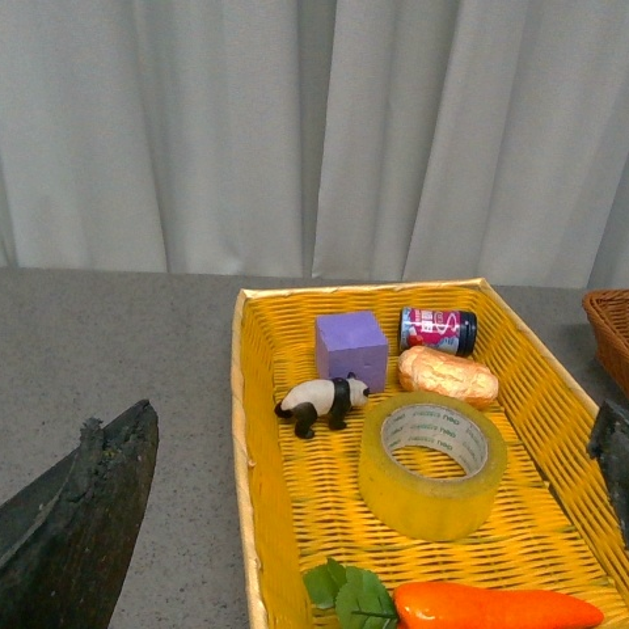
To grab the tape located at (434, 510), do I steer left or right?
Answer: It's right for the tape located at (434, 510).
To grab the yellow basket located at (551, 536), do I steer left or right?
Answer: It's right for the yellow basket located at (551, 536).
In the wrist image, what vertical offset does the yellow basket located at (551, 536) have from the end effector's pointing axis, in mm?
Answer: I'd say 270 mm down.
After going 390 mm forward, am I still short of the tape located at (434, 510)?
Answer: No
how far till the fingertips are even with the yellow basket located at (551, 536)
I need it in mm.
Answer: About 180 mm, forward only.
